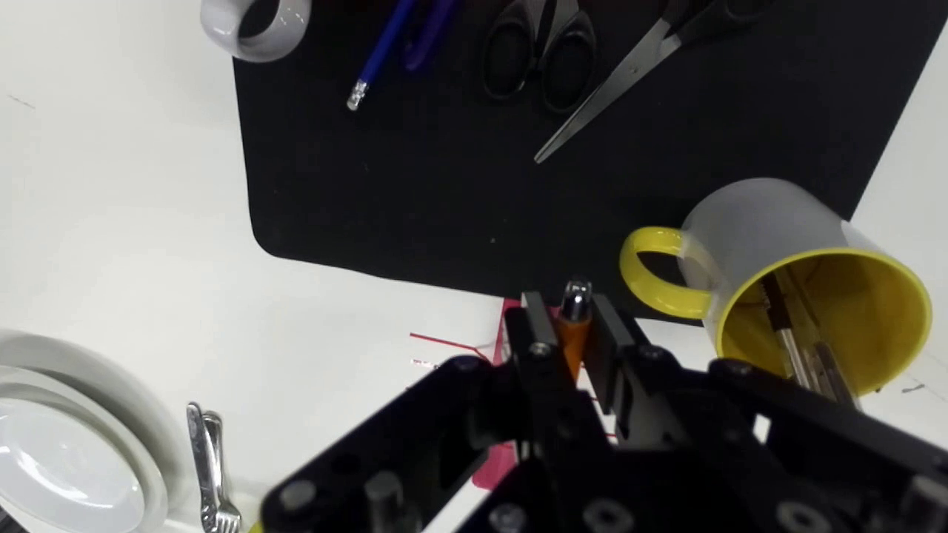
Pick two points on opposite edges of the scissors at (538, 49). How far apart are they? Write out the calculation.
Physical span ≈ 5.9 cm
Opposite edges: (485, 39), (593, 61)
Span in the image = √((593 − 485)² + (61 − 39)²) = 110 px
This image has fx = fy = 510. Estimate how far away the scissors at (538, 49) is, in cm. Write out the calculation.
Depth = focal length × physical span ÷ span in the image = 510 × 5.9 ÷ 110 = 27.4 cm
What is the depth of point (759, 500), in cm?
7.2
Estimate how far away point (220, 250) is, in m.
0.375
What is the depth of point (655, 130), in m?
0.282
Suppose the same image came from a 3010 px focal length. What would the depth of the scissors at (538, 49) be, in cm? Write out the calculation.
Depth = focal length × physical span ÷ span in the image = 3010 × 5.9 ÷ 110 = 161.4 cm
